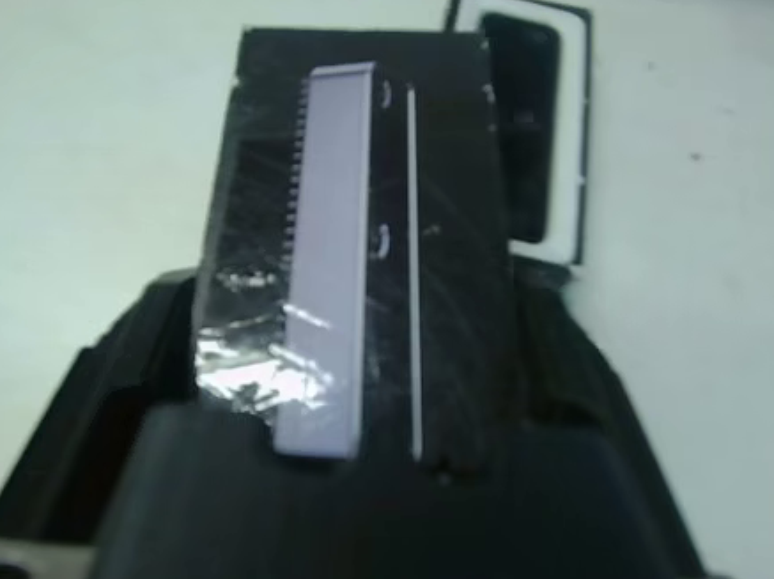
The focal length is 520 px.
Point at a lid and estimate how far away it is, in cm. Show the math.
Position in the image: (356, 275)
Edge pixels: (208, 246), (508, 250)
Size in the image = sqrt((508 - 208)^2 + (250 - 246)^2) = 300 px
Physical size ≈ 5.2 cm
Distance = focal length * physical size / size in the image = 520 * 5.2 / 300 = 9.0 cm
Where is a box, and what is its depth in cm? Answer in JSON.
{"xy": [534, 117], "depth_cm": 16.2}
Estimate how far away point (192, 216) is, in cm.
17.1
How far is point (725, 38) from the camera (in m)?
0.212
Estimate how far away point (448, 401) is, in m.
0.079
